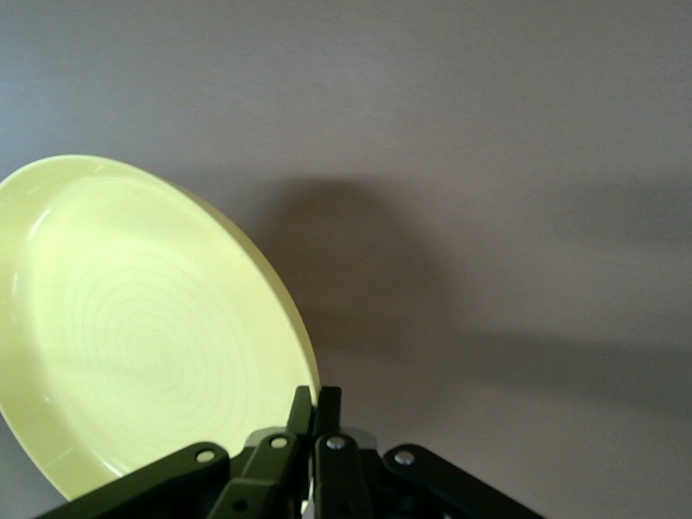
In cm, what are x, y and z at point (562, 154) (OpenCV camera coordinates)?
(10.0, -5.0, 19.4)

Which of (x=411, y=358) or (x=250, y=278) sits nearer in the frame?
(x=250, y=278)

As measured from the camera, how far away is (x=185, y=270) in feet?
0.559

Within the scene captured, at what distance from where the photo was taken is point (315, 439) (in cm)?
12.3

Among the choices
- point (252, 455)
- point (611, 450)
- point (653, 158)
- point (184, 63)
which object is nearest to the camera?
point (252, 455)

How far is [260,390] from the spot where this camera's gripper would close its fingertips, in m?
0.029

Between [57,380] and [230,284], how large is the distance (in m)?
0.129

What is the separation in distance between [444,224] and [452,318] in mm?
54

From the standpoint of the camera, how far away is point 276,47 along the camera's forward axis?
0.746 feet

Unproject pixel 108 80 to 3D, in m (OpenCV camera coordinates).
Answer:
(-0.158, -0.119, 0.273)

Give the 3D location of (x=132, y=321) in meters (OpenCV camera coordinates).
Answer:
(-0.099, 0.028, 0.191)

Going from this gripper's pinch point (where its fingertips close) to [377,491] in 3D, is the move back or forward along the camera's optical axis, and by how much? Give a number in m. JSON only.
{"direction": "back", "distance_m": 0.056}

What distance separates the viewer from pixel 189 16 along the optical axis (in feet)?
0.788

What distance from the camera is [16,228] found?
0.185 meters

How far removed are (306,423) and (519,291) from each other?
0.139m

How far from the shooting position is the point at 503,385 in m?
0.235

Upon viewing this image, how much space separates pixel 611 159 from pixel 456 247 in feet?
0.264

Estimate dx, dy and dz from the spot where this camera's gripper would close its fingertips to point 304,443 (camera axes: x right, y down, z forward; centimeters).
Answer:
(-0.2, -0.5, -3.9)

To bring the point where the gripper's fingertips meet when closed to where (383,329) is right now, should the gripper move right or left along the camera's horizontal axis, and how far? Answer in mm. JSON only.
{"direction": "right", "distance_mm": 31}

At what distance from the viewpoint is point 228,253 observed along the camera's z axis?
159 mm

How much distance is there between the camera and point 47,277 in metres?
0.198

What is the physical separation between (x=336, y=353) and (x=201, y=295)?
117 mm

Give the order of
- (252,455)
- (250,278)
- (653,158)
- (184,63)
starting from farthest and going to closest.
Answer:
(184,63)
(653,158)
(250,278)
(252,455)

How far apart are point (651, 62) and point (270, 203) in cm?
19.8

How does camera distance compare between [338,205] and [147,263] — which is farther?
[338,205]

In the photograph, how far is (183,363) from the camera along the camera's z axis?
0.617 ft

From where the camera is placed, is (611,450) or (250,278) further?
(611,450)
